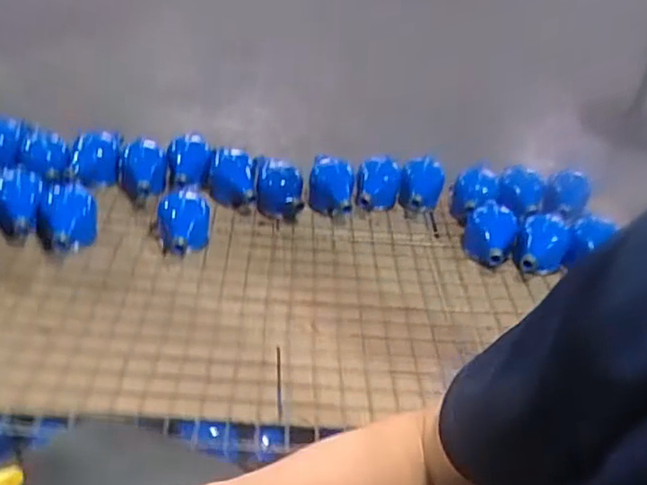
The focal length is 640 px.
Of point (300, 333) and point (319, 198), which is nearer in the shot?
point (300, 333)

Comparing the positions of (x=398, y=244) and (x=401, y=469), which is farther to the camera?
(x=398, y=244)

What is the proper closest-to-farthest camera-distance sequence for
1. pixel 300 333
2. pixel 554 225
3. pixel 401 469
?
1. pixel 401 469
2. pixel 300 333
3. pixel 554 225

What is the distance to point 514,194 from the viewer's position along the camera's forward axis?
1083 mm

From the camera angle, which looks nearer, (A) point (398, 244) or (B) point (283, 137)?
(A) point (398, 244)

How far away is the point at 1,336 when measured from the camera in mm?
825

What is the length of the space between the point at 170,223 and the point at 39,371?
0.31m

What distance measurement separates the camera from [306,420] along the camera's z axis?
0.76 meters

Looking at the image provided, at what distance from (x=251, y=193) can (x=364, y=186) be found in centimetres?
19.2

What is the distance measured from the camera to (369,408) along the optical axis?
30.71 inches

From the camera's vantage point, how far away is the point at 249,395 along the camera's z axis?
0.78 metres

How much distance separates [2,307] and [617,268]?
803mm

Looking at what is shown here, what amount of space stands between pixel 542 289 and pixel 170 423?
0.61 m

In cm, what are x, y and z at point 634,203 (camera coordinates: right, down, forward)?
(102.2, -12.9, 212.8)

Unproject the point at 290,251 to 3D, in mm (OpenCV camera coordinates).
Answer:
(-54, 15, 1039)

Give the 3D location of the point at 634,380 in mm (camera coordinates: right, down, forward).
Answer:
(121, 54, 249)

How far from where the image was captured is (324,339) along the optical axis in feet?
2.92

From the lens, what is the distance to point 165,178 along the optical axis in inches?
43.97

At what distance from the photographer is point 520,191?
3.576 ft

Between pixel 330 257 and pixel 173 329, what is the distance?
11.35 inches

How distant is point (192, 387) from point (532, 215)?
62.1cm

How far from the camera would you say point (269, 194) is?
107.1cm

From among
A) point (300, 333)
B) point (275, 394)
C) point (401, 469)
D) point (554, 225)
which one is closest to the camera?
point (401, 469)
